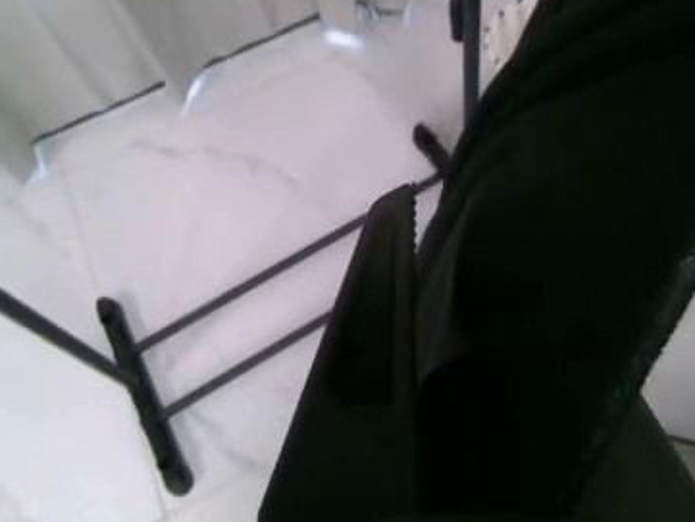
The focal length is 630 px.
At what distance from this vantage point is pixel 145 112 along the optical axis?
1469 millimetres

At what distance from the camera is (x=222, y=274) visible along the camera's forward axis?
4.097 feet

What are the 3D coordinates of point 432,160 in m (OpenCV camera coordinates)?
(0.176, -0.206, 1.274)

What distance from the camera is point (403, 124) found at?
1.35m

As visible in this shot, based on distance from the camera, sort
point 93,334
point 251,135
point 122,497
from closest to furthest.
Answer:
1. point 122,497
2. point 93,334
3. point 251,135

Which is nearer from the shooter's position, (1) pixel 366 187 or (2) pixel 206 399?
(2) pixel 206 399

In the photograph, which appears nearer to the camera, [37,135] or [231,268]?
[231,268]

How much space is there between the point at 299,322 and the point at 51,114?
0.77m

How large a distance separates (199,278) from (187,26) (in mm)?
584

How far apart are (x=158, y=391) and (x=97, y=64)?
73.4cm

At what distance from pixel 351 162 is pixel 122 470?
2.368 feet

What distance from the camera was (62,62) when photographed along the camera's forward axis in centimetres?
134.6

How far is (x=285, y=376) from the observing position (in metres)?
1.14

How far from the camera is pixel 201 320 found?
3.967 feet

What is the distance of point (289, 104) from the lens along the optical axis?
1.42m

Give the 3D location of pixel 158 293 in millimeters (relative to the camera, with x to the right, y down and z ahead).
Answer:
(-365, 64, 1249)

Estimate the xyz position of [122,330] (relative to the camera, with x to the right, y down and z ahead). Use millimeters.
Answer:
(-416, 129, 1198)

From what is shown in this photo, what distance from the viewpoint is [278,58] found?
1492 millimetres

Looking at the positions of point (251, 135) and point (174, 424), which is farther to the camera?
point (251, 135)

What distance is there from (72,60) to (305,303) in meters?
0.74

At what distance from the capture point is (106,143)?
1.44 m

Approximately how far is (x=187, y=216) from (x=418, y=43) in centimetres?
67.1

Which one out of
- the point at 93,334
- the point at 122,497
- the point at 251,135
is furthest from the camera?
the point at 251,135
